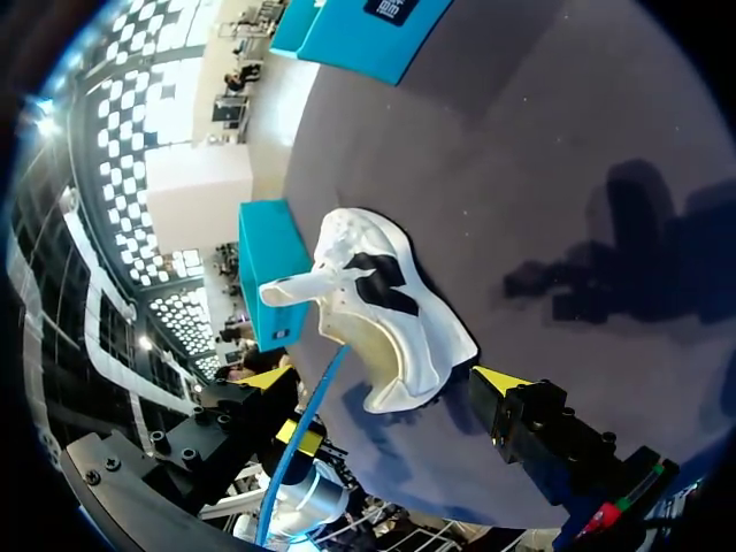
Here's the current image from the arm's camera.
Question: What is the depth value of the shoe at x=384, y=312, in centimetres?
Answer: roughly 22.9 centimetres

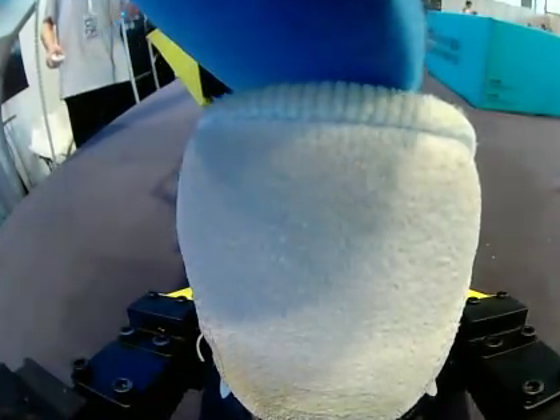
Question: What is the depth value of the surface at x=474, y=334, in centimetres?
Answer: roughly 5.8 centimetres

